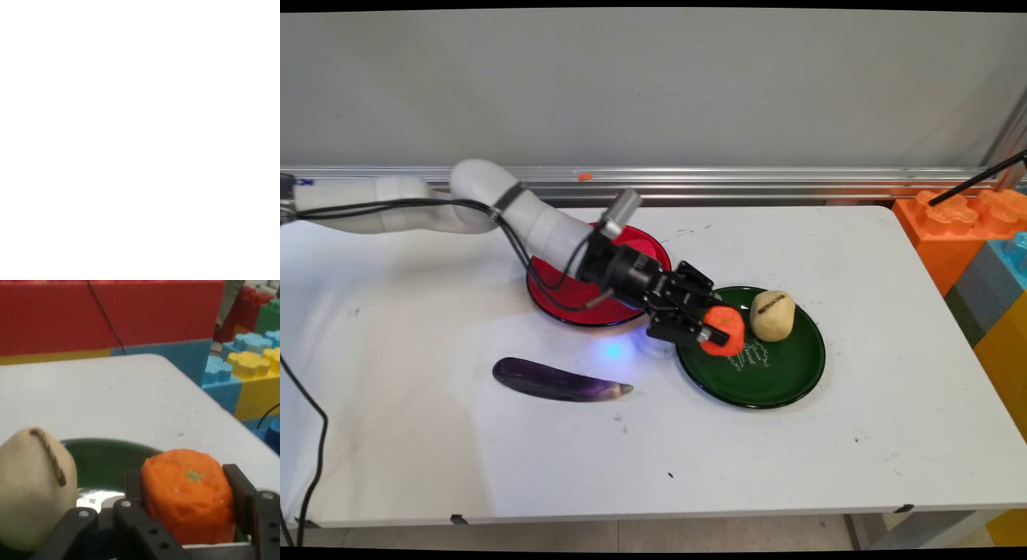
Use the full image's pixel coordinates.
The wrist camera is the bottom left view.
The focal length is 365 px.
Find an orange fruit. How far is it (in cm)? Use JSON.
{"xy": [187, 489], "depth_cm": 16.9}
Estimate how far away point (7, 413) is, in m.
0.439
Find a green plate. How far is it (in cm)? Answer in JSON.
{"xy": [103, 461], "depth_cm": 34.7}
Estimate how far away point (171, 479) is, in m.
0.176
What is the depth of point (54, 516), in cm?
25.0
